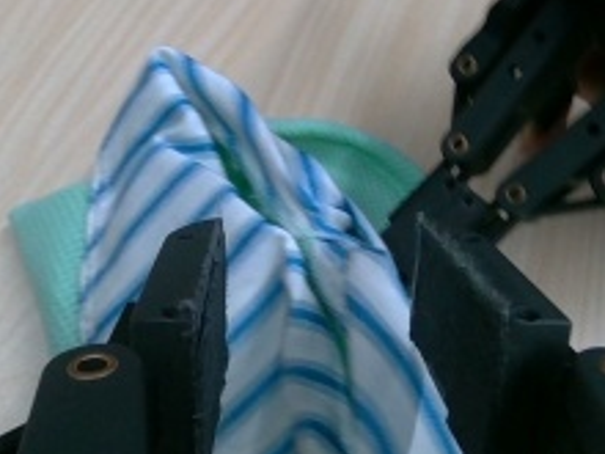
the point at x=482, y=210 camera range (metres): 0.163
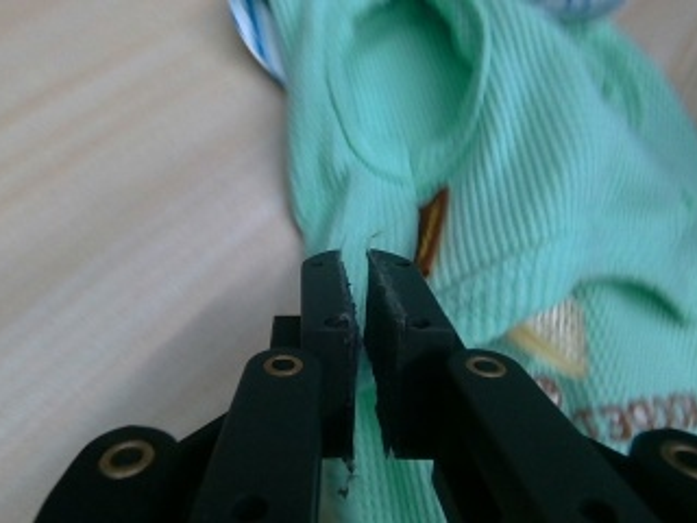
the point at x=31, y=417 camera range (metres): 0.111
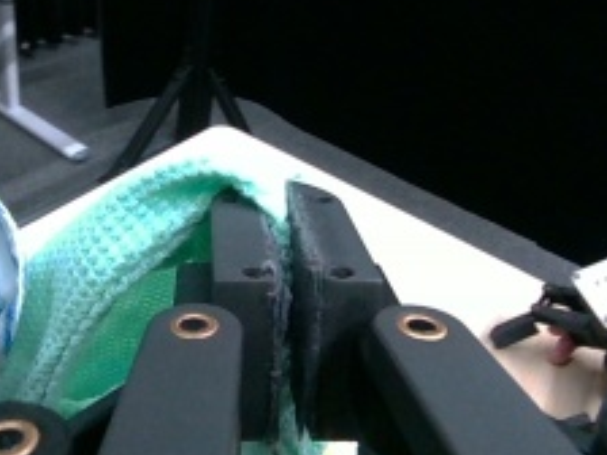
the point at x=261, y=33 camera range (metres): 1.650
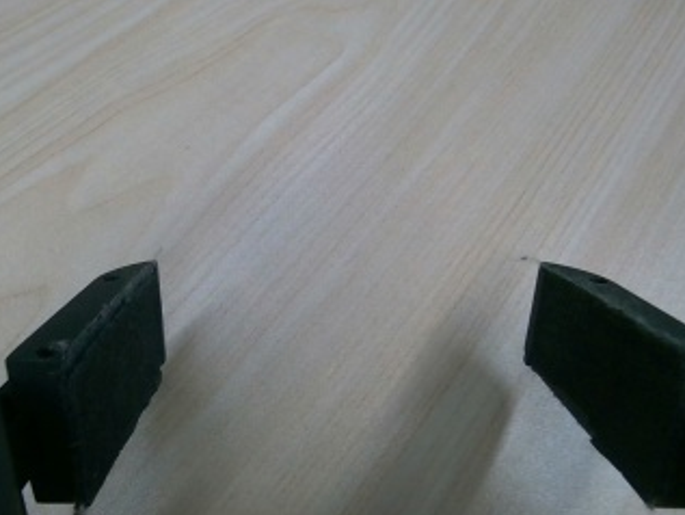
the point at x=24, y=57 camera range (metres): 0.138
